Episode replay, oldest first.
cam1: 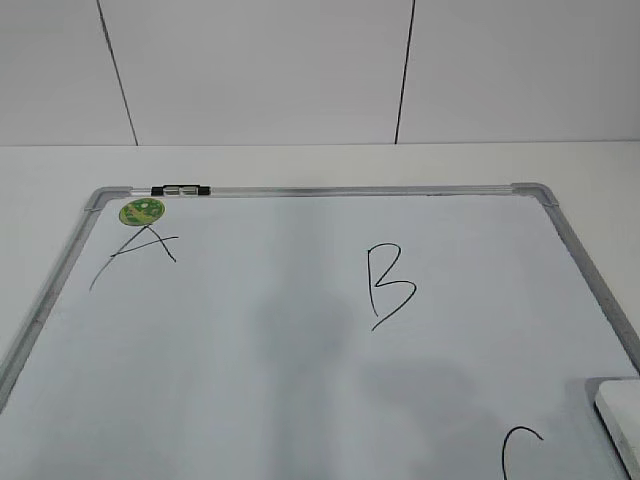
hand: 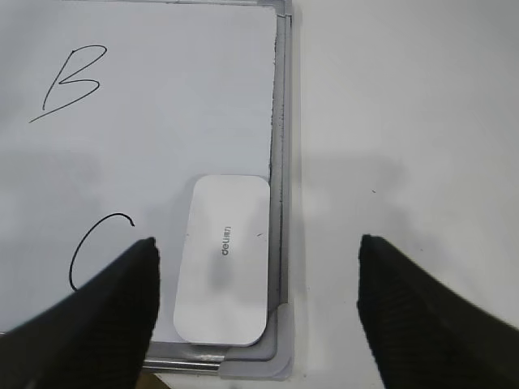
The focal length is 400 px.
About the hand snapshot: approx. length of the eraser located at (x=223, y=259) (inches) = 5.2
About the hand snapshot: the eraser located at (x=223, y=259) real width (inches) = 2.4
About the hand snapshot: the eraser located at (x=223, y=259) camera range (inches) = 11.2
